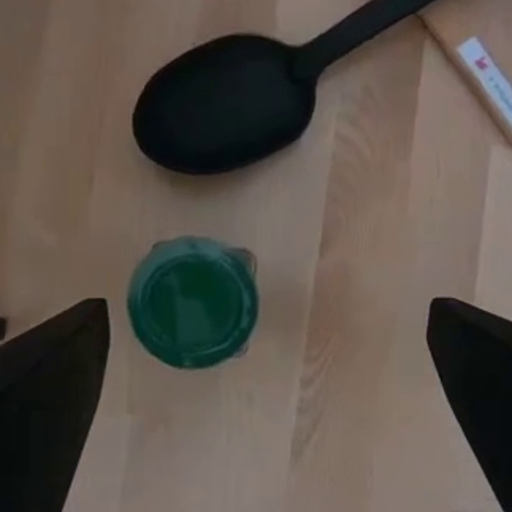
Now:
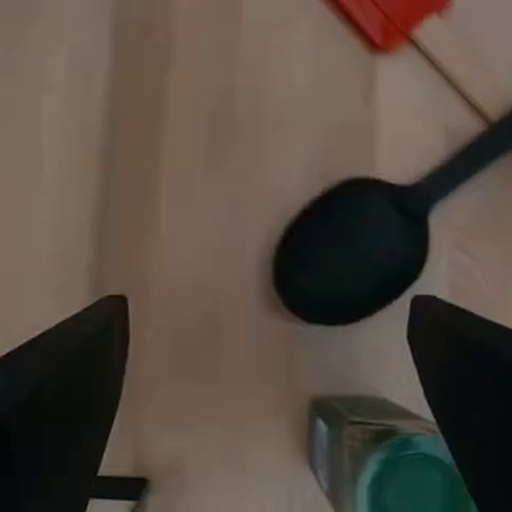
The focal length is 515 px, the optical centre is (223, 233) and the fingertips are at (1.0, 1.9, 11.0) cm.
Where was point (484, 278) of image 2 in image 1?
[371, 154]
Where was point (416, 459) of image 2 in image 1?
[194, 257]
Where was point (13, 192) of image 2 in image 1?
out of view
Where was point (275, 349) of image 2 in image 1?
[134, 198]
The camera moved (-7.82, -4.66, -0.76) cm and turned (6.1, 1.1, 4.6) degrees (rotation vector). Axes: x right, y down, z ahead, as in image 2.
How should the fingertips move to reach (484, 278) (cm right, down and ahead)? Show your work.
Same point in image 1: (371, 154)
Lens distortion: small
Corrected for the turn = (371, 154) rotated by (-6.1, -1.1, -4.6) degrees = (354, 199)
Disparity in x = 354 - 484 = -130 px
Pixels from centre = 354 - 223 = 131 px
Depth = (focal length × move right - pixels from centre × move ahead) / disparity = (515 × (-7.82) - 131 × (-0.76)) / (-130) = (-4027.3 - (-99.56)) / (-130) = -3927.74 / (-130) = 30.2 cm
Right of the camera = (x - centre x) × depth / focal length = (484 - 223) × 30.2 / 515 = 15.3 cm
Down from the camera = (y - centre y) × depth / focal length = (278 - 233) × 30.2 / 515 = 2.6 cm
Offset = (right, down, depth) - fingertips = (15.3, 2.6, 30.2) - (1.0, 1.9, 11.0) = (14.3, 0.7, 19.2) cm
Would closing now pinch that exact spot? no
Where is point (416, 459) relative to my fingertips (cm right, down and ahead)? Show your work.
Same point in image 1: (194, 257)
Lens distortion: small
Corrected for the turn = (194, 257) rotated by (-6.1, -1.1, -4.6) degrees = (188, 315)
Disparity in x = 188 - 416 = -228 px
Pixels from centre = 188 - 223 = -35 px
Depth = (focal length × move right - pixels from centre × move ahead) / disparity = (515 × (-7.82) - (-35) × (-0.76)) / (-228) = (-4027.3 - 26.6) / (-228) = -4053.9 / (-228) = 17.8 cm
Right of the camera = (x - centre x) × depth / focal length = (416 - 223) × 17.8 / 515 = 6.7 cm
Down from the camera = (y - centre y) × depth / focal length = (459 - 233) × 17.8 / 515 = 7.8 cm
Offset = (right, down, depth) - fingertips = (6.7, 7.8, 17.8) - (1.0, 1.9, 11.0) = (5.7, 5.9, 6.8) cm
Would closing now pinch that exact spot? no
